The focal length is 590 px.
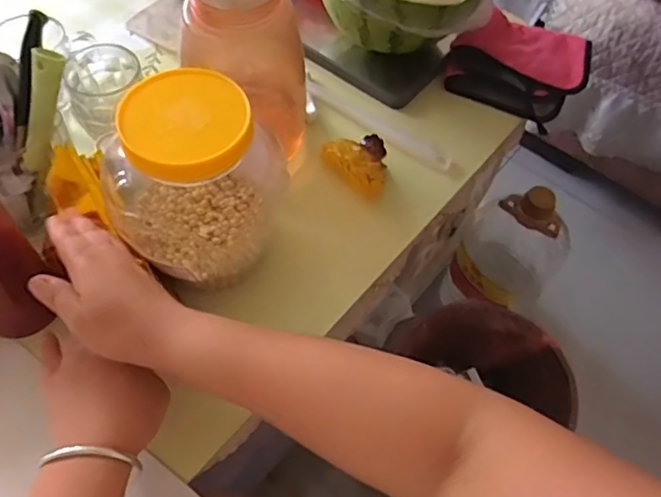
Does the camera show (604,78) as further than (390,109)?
Yes

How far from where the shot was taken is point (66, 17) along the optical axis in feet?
2.443

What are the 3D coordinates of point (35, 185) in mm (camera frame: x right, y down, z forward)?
(-274, -60, 543)

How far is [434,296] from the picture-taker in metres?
1.116

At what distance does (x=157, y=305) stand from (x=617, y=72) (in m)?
0.901

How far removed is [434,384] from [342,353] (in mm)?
59

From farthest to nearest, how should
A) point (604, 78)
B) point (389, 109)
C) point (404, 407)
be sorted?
point (604, 78) > point (389, 109) > point (404, 407)

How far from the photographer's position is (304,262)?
1.914ft

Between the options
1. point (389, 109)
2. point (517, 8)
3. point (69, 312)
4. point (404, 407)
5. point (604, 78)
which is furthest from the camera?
point (517, 8)

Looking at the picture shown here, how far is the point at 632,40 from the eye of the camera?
959 millimetres

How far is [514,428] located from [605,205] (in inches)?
41.00

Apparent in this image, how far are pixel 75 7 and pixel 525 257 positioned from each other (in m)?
0.805

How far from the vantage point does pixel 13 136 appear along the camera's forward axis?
0.532 metres

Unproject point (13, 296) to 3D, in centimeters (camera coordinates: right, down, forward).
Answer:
(-24.4, 3.6, 45.3)

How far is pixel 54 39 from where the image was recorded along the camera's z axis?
0.619 m

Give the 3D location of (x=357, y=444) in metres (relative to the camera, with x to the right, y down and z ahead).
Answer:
(0.017, 0.120, 0.371)

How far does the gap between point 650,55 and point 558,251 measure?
344 mm

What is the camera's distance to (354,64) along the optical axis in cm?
73.2

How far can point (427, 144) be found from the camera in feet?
2.138

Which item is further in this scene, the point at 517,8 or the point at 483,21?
the point at 517,8

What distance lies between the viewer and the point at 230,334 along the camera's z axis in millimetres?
389

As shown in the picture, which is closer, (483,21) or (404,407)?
(404,407)

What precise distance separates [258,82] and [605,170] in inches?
34.46
